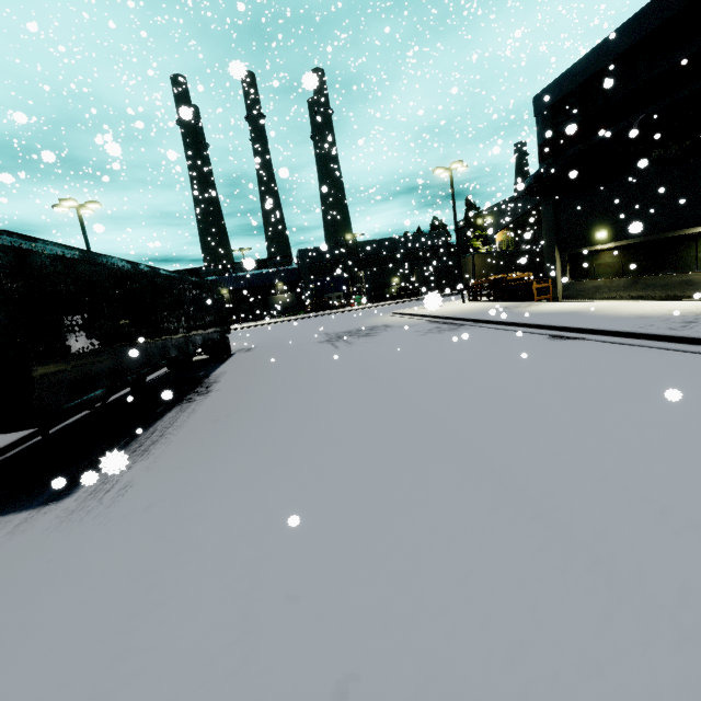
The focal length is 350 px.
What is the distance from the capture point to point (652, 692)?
6.31 ft

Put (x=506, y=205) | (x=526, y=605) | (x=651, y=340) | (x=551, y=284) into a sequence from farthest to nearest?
(x=506, y=205) > (x=551, y=284) > (x=651, y=340) > (x=526, y=605)

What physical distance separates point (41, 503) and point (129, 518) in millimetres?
2013

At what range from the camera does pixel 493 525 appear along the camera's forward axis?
339 cm

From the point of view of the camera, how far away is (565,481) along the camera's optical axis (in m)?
3.86

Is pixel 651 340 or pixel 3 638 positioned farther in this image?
pixel 651 340

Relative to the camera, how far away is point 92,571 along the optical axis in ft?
11.8

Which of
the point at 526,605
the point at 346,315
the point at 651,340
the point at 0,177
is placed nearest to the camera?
the point at 526,605

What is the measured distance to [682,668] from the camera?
2010 millimetres

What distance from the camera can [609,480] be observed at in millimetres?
3777

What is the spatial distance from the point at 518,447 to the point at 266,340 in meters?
21.9

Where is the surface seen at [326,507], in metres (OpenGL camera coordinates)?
(-0.27, -1.81, -4.05)

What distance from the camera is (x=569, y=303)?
17.1 meters

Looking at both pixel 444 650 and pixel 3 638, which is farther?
pixel 3 638

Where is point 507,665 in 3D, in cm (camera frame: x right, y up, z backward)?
(97, -194, -216)

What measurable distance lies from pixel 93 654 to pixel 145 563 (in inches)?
37.5

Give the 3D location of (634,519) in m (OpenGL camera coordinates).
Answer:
(2.57, -1.53, -3.17)

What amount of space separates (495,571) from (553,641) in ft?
2.02

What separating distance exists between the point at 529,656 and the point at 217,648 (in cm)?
214

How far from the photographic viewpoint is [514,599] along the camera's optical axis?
258cm

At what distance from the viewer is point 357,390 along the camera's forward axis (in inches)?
343

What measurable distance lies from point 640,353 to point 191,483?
979cm

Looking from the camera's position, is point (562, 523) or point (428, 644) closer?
point (428, 644)
